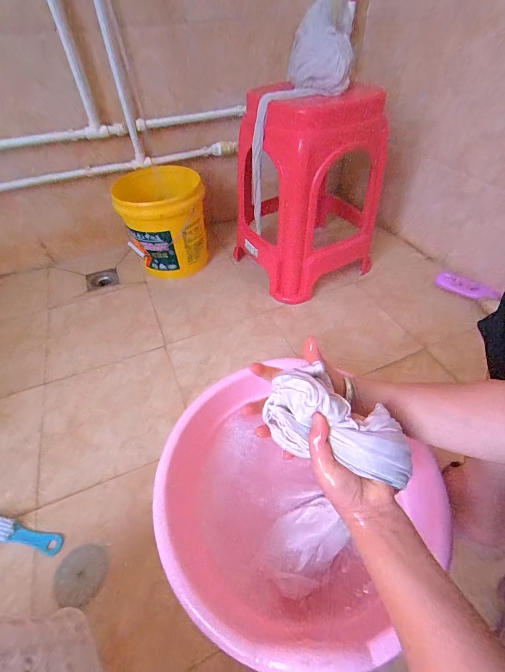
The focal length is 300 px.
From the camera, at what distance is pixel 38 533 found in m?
0.53

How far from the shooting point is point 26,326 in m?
0.92

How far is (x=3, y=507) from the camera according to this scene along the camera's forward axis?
1.819 feet

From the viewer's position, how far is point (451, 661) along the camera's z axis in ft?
0.66

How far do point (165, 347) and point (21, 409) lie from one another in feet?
1.16

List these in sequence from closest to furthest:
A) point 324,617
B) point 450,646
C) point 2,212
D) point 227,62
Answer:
point 450,646
point 324,617
point 2,212
point 227,62

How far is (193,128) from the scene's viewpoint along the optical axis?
3.303 ft

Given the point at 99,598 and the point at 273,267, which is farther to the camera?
the point at 273,267

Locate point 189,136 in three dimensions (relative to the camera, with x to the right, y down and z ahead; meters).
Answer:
(-0.212, -0.673, 1.020)

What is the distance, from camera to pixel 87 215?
1058 mm

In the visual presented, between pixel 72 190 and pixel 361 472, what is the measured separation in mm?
1149

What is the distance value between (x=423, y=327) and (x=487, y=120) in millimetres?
746

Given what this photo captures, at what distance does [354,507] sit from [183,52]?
3.969ft

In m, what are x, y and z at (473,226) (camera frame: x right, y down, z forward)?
(0.684, -0.337, 0.938)

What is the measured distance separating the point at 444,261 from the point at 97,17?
3.913 feet

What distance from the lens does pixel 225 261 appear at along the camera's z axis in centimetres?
110.9

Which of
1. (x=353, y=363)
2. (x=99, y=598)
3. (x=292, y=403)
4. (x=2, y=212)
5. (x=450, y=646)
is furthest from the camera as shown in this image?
(x=2, y=212)

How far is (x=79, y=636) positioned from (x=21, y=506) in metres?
0.24

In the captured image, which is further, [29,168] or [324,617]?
[29,168]

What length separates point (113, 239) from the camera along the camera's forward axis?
45.37 inches

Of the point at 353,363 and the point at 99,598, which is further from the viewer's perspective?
the point at 353,363

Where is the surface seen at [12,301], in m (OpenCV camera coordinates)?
(-0.802, -0.117, 1.014)

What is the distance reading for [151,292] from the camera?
996 mm
